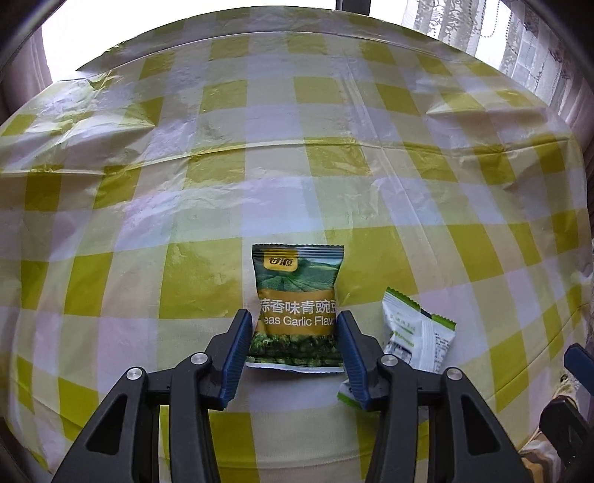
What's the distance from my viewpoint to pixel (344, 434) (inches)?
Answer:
It's about 3.7 inches away.
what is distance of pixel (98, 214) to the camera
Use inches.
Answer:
6.4 inches.
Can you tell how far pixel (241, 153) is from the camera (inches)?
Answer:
Estimated at 7.6 inches.
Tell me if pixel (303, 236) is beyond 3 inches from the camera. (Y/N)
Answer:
Y
